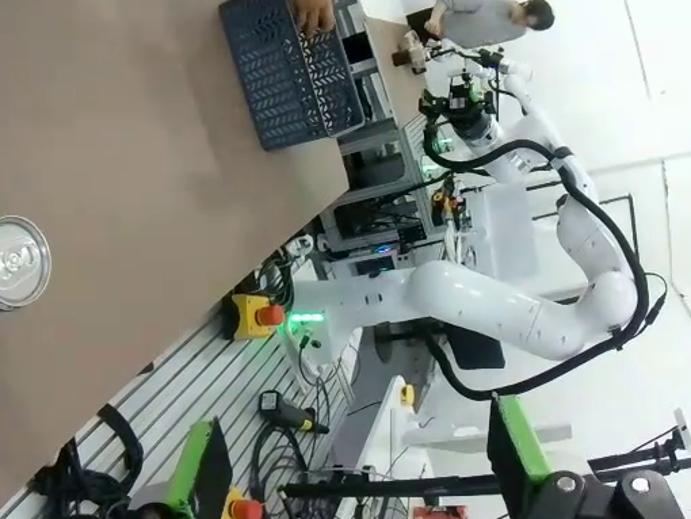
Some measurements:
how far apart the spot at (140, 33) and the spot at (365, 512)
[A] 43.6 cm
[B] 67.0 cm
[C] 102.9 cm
[C]
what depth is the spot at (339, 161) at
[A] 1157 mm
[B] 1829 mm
[A]
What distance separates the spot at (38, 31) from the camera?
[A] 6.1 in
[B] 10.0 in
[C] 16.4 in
[C]
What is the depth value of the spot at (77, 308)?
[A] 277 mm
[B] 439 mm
[B]
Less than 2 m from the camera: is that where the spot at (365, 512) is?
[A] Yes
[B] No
[A]
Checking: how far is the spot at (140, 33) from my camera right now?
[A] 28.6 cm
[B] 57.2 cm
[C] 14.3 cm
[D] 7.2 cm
[B]
